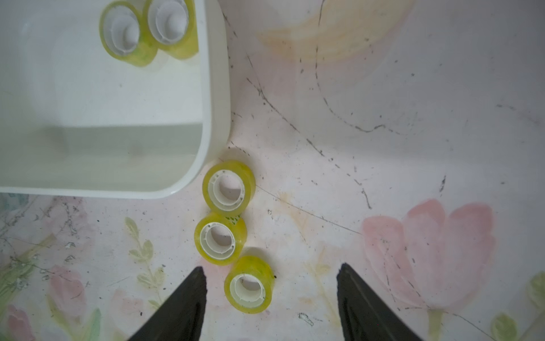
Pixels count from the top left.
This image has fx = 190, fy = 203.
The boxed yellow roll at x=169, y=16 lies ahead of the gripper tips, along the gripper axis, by 133 mm.
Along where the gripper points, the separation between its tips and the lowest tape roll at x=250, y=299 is 55 mm.
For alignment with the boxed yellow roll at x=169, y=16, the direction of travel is left.
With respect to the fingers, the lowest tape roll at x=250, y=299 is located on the left.
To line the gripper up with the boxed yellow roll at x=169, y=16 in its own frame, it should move 86 mm left and 123 mm up.
